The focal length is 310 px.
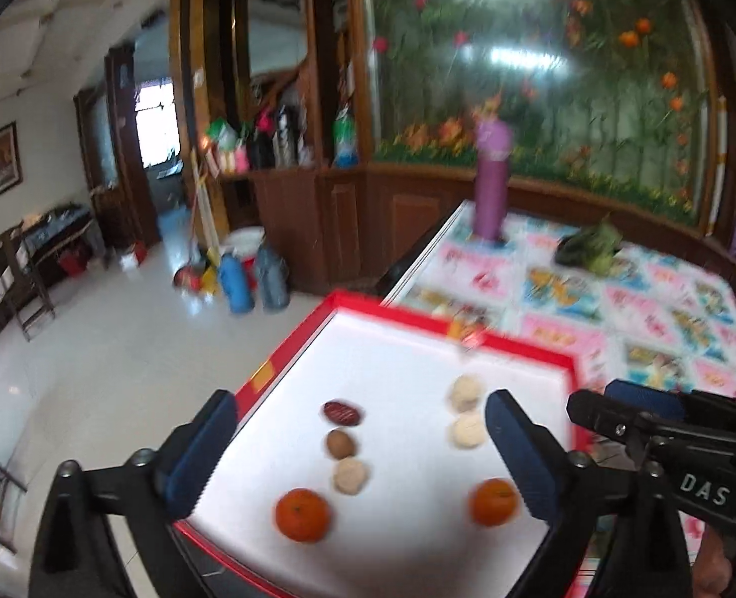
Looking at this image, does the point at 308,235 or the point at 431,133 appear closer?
the point at 431,133

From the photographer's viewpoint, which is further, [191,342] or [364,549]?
[191,342]

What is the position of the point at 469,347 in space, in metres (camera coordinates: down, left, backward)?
(0.047, -0.100, -0.290)

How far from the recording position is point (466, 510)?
159mm

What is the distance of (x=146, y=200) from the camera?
2.60 m

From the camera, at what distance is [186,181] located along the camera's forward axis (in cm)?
174.5

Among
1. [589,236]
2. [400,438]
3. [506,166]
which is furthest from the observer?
[506,166]

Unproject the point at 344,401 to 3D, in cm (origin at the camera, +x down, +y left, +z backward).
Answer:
(8.2, 1.9, -23.9)

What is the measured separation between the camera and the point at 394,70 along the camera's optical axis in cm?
114.8

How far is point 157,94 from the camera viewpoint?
3.31 meters

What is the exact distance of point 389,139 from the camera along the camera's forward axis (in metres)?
1.36

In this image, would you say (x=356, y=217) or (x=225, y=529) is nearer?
(x=225, y=529)

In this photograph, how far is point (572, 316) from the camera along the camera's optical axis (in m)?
0.34

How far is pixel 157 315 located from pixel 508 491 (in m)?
2.10

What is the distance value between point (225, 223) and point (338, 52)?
128.4 centimetres

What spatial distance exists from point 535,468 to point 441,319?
0.752 feet

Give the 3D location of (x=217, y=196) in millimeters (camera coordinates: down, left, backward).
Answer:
(-668, 964, -1746)

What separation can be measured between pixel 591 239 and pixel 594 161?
1.05 m

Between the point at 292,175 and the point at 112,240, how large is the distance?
311.0 centimetres

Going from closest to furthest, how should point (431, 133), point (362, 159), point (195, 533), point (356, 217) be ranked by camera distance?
point (195, 533), point (431, 133), point (362, 159), point (356, 217)

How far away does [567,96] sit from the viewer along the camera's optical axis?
2.983 ft

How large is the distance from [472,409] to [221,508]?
203 mm

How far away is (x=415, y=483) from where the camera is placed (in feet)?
0.59
